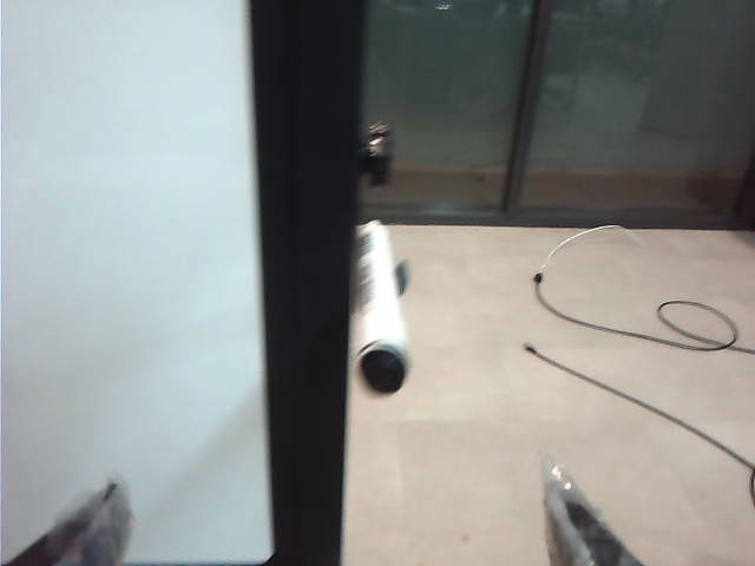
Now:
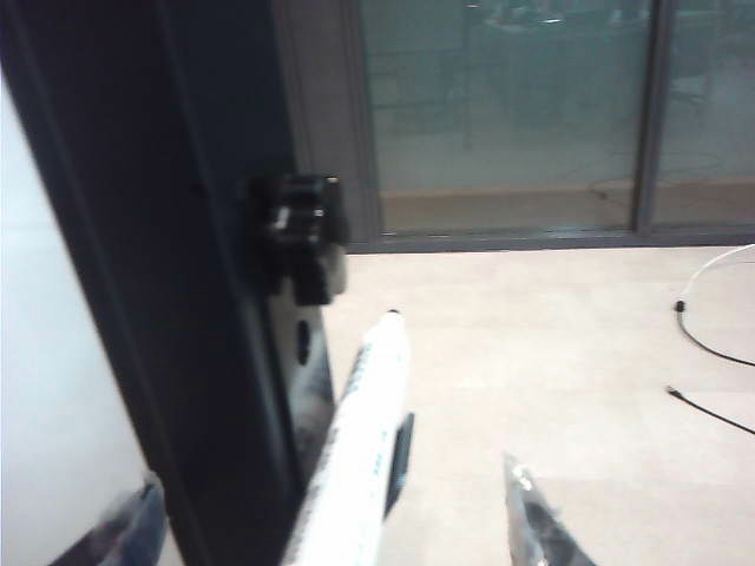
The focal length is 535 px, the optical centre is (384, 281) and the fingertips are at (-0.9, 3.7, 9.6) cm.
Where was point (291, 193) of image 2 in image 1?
[373, 133]
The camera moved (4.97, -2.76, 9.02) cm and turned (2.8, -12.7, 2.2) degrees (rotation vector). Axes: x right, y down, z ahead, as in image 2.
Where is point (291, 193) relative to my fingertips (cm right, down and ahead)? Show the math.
In image 1: (373, 133)
Lens distortion: small
With the camera's turn undone = (373, 133) rotated by (-2.8, 12.7, -2.2) degrees = (487, 157)
Parallax in x = 487 - 291 = 196 px
Pixels from centre = 487 - 384 = 103 px
Depth = (focal length · move right - pixels from centre · move ahead) / parallax = (535 · 4.97 - 103 · 9.02) / 196 = (2658.95 - 929.06) / 196 = 1729.89 / 196 = 8.8 cm
Right of the camera = (x - centre x) · depth / focal length = (291 - 384) · 8.8 / 535 = -1.5 cm
Down from the camera = (y - centre y) · depth / focal length = (193 - 281) · 8.8 / 535 = -1.4 cm
Offset = (right, down, depth) - fingertips = (-1.5, -1.4, 8.8) - (-0.9, 3.7, 9.6) = (-0.6, -5.1, -0.8) cm
Would the fingertips close on that exact spot? no
